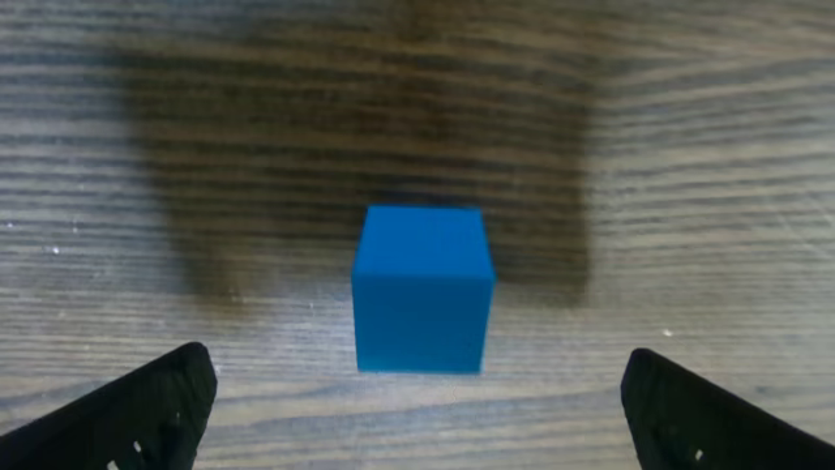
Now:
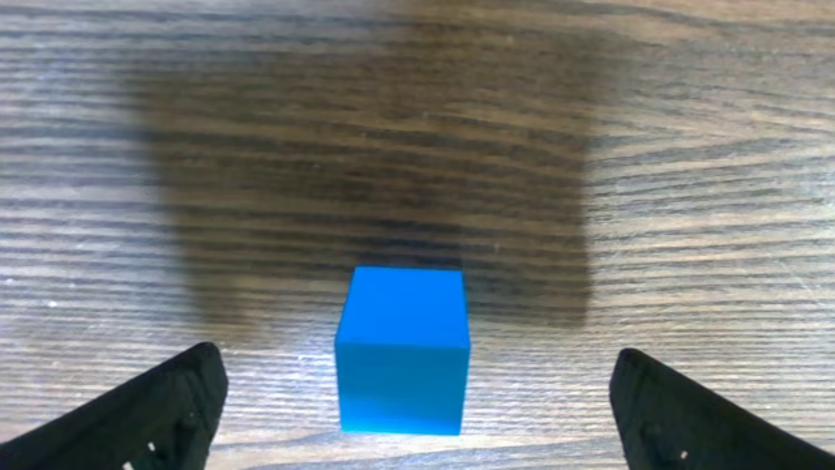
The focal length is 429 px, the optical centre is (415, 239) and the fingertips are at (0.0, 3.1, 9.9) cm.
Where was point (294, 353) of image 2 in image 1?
[305, 301]
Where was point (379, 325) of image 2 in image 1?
[397, 259]
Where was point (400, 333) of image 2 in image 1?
[420, 265]
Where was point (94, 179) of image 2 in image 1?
[94, 112]
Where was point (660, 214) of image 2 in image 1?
[689, 146]
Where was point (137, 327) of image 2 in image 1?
[145, 275]
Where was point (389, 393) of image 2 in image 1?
[409, 329]
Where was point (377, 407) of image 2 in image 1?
[397, 345]
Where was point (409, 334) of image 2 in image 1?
[429, 267]
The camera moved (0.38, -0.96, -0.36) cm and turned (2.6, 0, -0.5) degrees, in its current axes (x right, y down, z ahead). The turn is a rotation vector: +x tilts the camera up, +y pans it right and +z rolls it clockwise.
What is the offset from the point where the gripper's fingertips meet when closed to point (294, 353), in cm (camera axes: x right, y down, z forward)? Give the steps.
In image 1: (305, 301)
Lens distortion: small
With the camera's turn undone = (305, 301) rotated by (-2.6, 0, 0.5) degrees = (304, 320)
Disparity in y = 320 - 353 = -33 px
Pixels from centre = 320 - 239 = 81 px
Depth = (focal length * move down - pixels from centre * move ahead) / disparity = (429 * (-0.96) - 81 * (-0.36)) / (-33) = (-411.84 - (-29.16)) / (-33) = -382.68 / (-33) = 11.6 cm
Right of the camera = (x - centre x) * depth / focal length = (294 - 415) * 11.6 / 429 = -3.3 cm
Down from the camera = (y - centre y) * depth / focal length = (353 - 239) * 11.6 / 429 = 3.1 cm
From the fingertips = (right, down, depth) - fingertips = (-3.3, 3.1, 11.6) - (0.0, 3.1, 9.9) = (-3.3, 0.0, 1.7) cm
If I closed now, would that point be between the fingertips? maybe
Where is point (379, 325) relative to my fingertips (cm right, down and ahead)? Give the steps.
In image 1: (397, 259)
Lens distortion: small
With the camera's turn undone = (397, 259) rotated by (-2.6, 0, 0.5) degrees = (397, 278)
Disparity in y = 278 - 325 = -47 px
Pixels from centre = 278 - 239 = 39 px
Depth = (focal length * move down - pixels from centre * move ahead) / disparity = (429 * (-0.96) - 39 * (-0.36)) / (-47) = (-411.84 - (-14.04)) / (-47) = -397.8 / (-47) = 8.5 cm
Right of the camera = (x - centre x) * depth / focal length = (379 - 415) * 8.5 / 429 = -0.7 cm
Down from the camera = (y - centre y) * depth / focal length = (325 - 239) * 8.5 / 429 = 1.7 cm
From the fingertips = (right, down, depth) - fingertips = (-0.7, 1.7, 8.5) - (0.0, 3.1, 9.9) = (-0.7, -1.4, -1.4) cm
If I closed now, would that point be between the fingertips? no
